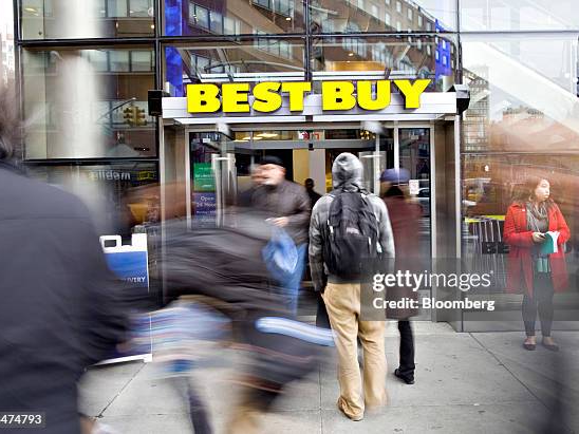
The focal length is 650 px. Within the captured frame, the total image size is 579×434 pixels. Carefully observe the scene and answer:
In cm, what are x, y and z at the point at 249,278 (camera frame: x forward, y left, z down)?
(302, 18, 28)

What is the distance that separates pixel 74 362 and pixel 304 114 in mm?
5862

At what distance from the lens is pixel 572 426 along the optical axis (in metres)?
3.65

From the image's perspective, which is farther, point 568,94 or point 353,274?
point 568,94

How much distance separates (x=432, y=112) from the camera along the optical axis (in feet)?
23.4

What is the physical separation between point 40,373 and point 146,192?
6.18 m

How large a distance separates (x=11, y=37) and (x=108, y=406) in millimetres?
4778

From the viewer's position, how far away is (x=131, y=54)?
7.84 meters

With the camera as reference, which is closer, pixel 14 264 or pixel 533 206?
pixel 14 264

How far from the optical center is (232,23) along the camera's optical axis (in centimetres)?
787

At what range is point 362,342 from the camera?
4838mm

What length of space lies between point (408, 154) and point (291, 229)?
8.66ft

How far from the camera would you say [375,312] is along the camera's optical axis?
15.9 ft

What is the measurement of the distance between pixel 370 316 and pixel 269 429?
42.7 inches

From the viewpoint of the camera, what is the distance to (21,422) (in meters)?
1.68

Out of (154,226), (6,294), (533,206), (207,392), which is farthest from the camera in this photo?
(154,226)

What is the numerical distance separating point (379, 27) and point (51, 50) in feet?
12.9

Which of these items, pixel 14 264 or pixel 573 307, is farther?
pixel 573 307

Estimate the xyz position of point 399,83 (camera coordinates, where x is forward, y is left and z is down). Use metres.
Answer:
(7.21, -1.23, -1.48)

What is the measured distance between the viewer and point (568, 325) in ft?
15.4

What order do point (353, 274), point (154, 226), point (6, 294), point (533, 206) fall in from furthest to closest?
point (154, 226) > point (533, 206) > point (353, 274) > point (6, 294)

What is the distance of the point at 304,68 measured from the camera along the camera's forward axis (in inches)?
305

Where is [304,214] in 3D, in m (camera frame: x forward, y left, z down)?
(6.14, -0.15, -0.02)
